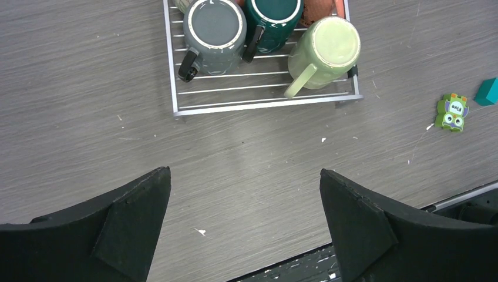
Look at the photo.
[request] quick one: does the pale green cup at [324, 56] move right or left to get to the grey cup at [215, 26]?
(1) left (2) right
[reply] 1
[request] In the wrist camera image, does the rack at [248, 89] need to be moved right or left to be at the pale green cup at [324, 56]?
(1) left (2) right
[reply] 2
[request] Does the dark teal cup at [272, 14] appear to the right of the jaws?
(1) No (2) Yes
[reply] 2
[request] If the grey cup at [215, 26] were slid to the rack at [248, 89], which way would it move in the image, down or up?
(1) down (2) up
[reply] 1
